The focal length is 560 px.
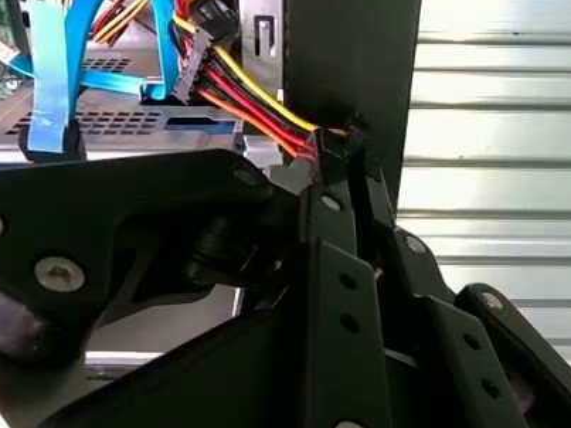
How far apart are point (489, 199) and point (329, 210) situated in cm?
29.7

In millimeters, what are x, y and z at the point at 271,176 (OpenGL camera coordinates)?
(-3, 9, -131)

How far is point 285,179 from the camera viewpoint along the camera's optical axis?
0.434 feet

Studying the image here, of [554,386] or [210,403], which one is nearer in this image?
[210,403]

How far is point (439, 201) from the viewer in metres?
0.387

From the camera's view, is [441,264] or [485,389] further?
[441,264]

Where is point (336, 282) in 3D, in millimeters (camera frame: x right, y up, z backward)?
(8, -11, -92)

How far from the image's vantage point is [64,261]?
7.4 centimetres

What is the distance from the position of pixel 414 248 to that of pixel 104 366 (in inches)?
5.99

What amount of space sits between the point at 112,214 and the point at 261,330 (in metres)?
0.029

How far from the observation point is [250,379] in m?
0.077

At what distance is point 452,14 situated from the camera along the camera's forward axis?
1.048 ft

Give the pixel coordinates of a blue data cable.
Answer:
(55, 71)

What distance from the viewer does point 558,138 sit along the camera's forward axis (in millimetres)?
359

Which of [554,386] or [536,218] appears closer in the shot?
[554,386]

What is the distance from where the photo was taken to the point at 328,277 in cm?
9.2

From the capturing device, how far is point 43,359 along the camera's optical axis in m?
0.070

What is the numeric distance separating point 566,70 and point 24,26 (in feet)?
1.050
